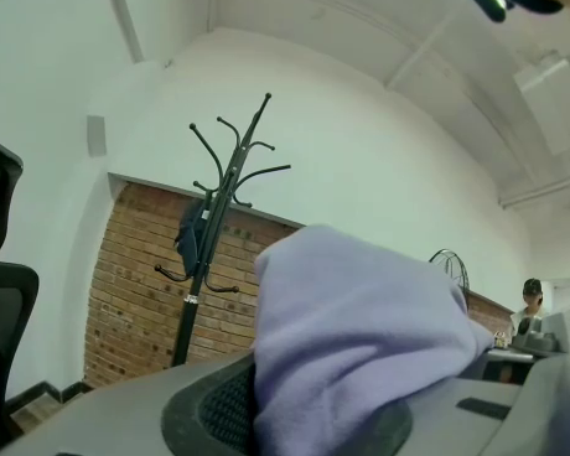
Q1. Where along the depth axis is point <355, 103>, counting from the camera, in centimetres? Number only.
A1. 132.0

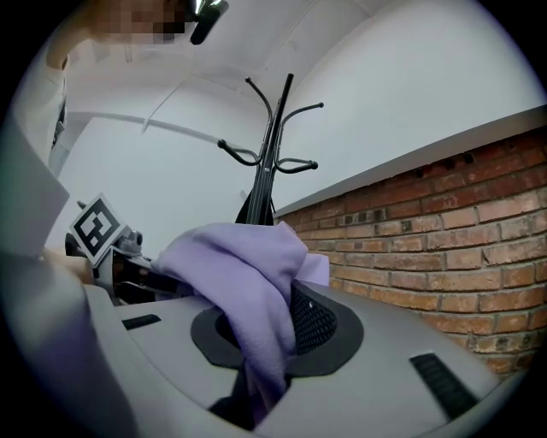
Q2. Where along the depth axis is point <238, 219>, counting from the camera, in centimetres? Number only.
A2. 34.5

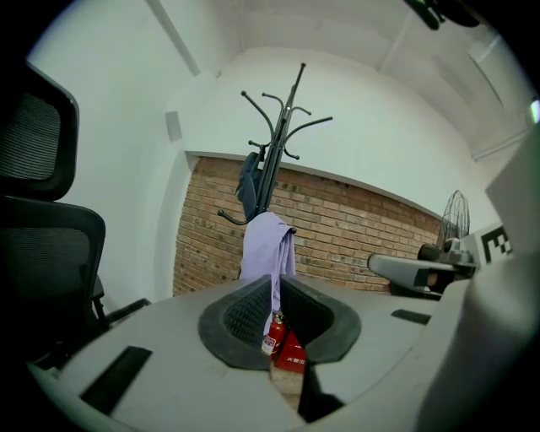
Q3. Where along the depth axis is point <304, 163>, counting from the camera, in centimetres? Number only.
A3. 72.4

